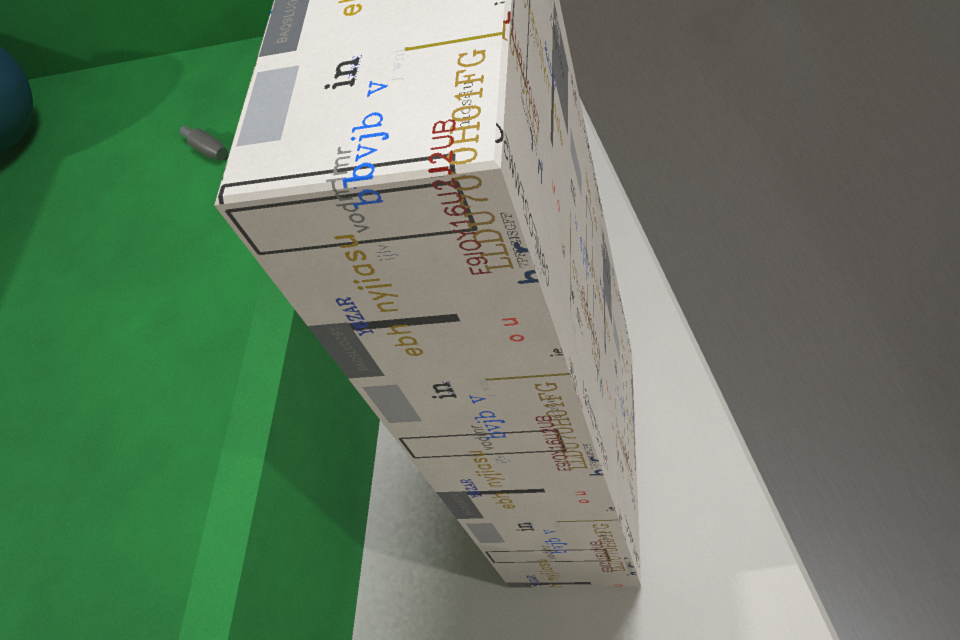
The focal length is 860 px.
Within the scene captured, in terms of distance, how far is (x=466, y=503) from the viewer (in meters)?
0.211

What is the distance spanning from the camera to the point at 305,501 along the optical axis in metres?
0.253

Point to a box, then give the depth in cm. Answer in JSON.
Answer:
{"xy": [453, 261], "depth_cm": 12.7}

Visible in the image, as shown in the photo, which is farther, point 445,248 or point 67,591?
point 67,591

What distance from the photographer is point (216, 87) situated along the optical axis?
448mm

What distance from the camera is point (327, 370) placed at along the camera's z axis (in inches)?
10.88

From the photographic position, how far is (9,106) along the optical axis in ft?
1.419

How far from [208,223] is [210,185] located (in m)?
0.024

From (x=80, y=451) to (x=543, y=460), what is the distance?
232 millimetres

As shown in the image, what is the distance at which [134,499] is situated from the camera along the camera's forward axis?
322mm

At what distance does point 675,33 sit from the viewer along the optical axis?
1702 mm

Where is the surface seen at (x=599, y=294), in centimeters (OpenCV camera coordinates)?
(3.0, -0.6, 21.5)

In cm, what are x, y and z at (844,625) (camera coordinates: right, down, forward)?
(44.8, 37.6, 106.3)

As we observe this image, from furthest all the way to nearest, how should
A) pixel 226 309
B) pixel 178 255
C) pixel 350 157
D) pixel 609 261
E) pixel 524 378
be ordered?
pixel 178 255
pixel 226 309
pixel 609 261
pixel 524 378
pixel 350 157

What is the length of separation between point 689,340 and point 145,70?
1.114 feet

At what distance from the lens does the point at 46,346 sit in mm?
377

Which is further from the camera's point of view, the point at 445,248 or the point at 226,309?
the point at 226,309
